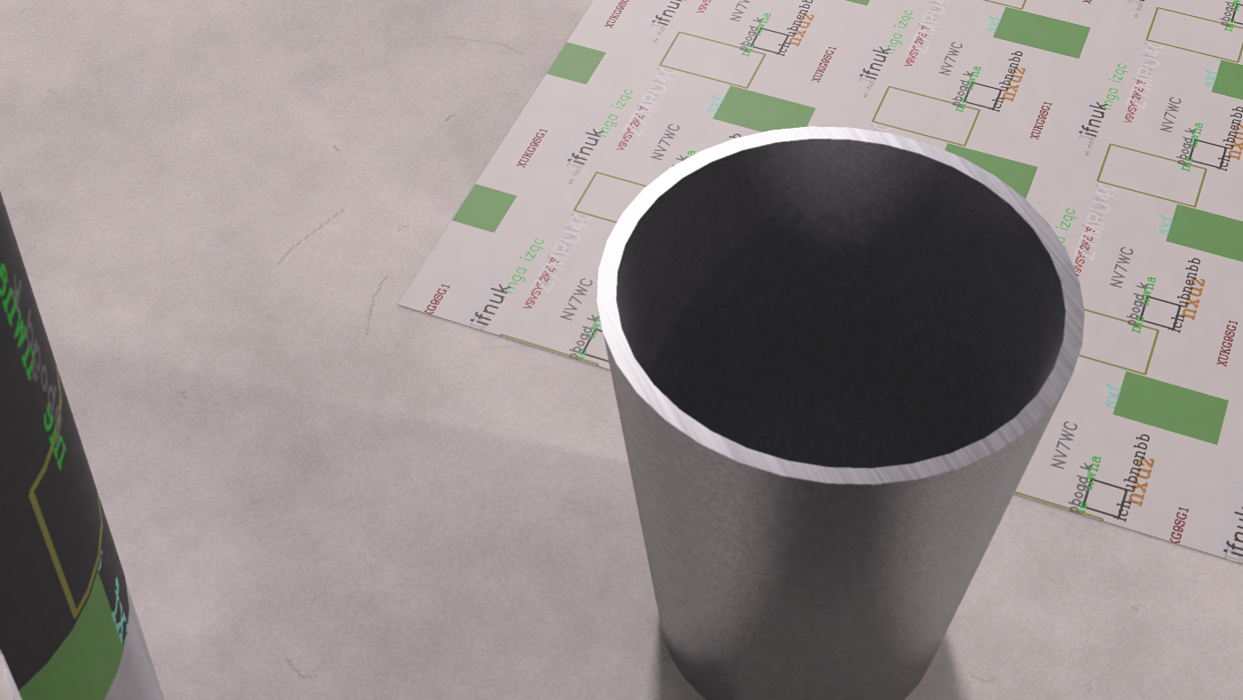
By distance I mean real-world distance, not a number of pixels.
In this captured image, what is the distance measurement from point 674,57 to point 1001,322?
0.177m

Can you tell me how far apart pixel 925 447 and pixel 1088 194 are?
0.386 feet

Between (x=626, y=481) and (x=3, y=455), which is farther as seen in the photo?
(x=626, y=481)

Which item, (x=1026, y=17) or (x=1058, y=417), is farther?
(x=1026, y=17)

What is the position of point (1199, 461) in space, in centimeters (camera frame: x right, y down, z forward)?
(12.1, 2.3, 41.3)

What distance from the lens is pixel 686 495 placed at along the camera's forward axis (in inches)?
12.40

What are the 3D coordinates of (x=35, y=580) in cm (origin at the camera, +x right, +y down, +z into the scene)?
(-8.8, 3.4, 29.6)

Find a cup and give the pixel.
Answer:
(828, 364)

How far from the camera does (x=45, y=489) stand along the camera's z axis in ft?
0.957

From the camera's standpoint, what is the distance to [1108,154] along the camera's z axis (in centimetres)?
47.5

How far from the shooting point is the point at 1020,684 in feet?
1.240

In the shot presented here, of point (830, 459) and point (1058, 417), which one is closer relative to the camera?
point (830, 459)

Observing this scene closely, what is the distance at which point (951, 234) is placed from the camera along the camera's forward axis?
0.346 m

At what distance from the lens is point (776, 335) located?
372 millimetres

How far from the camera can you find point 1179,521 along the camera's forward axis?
1.323 ft

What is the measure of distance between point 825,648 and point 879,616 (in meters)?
0.013

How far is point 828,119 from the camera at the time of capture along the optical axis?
1.583 feet

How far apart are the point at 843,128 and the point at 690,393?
0.192 ft
